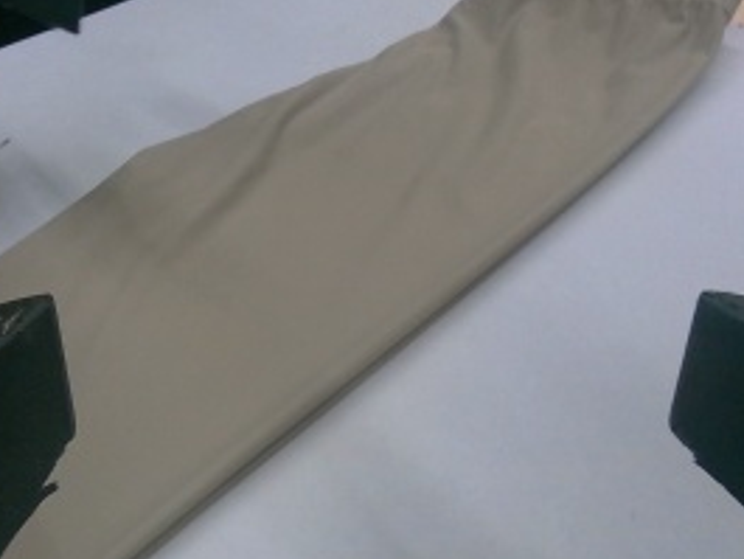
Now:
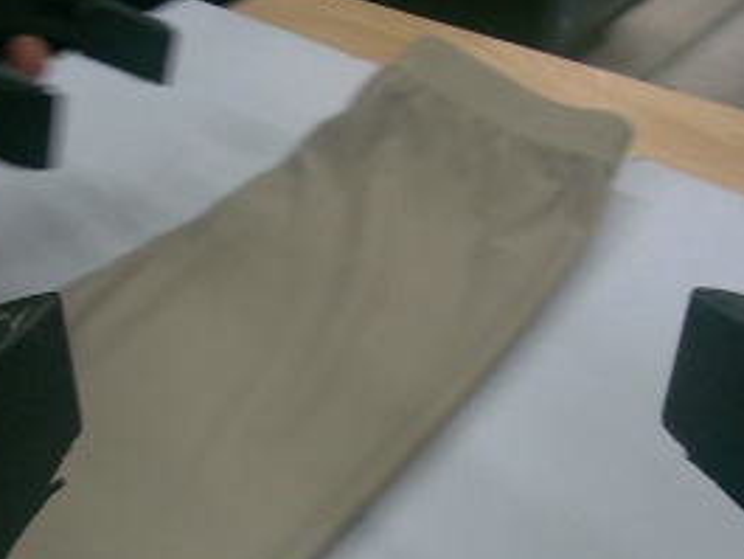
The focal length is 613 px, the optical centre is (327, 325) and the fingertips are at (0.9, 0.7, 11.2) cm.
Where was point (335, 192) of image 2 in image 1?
[485, 44]
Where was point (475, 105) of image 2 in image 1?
out of view
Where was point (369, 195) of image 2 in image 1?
[518, 43]
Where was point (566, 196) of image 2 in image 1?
[689, 34]
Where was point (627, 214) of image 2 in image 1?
[736, 60]
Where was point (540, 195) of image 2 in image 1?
[666, 34]
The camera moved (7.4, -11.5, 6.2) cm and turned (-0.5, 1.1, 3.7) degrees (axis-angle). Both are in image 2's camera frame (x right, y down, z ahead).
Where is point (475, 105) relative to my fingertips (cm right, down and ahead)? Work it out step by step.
In image 1: out of view, so can't triangulate
Depth by eye ≈ 29.4 cm
Right of the camera = (x - centre x) · depth / focal length = (475 - 327) · 29.4 / 613 = 7.1 cm
Down from the camera = (y - centre y) · depth / focal length = (105 - 325) · 29.4 / 613 = -10.6 cm
From the fingertips = (right, down, depth) - fingertips = (7.1, -10.6, 29.4) - (0.9, 0.7, 11.2) = (6.2, -11.3, 18.2) cm
Between the fingers? no
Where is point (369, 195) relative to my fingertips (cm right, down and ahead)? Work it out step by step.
In image 1: (518, 43)
Lens distortion: small
Without the rotation = (518, 43) rotated by (0.5, -1.1, -3.7) degrees = (487, 27)
Shift in y = 27 - 195 = -168 px
Pixels from centre = 27 - 325 = -298 px
Depth = (focal length · move down - pixels from centre · move ahead) / shift = (613 · (-11.5) - (-298) · 6.2) / (-168) = (-7049.5 - (-1847.6)) / (-168) = -5201.9 / (-168) = 31.0 cm
Right of the camera = (x - centre x) · depth / focal length = (369 - 327) · 31.0 / 613 = 2.1 cm
Down from the camera = (y - centre y) · depth / focal length = (195 - 325) · 31.0 / 613 = -6.6 cm
From the fingertips = (right, down, depth) - fingertips = (2.1, -6.6, 31.0) - (0.9, 0.7, 11.2) = (1.2, -7.3, 19.8) cm
Between the fingers? no
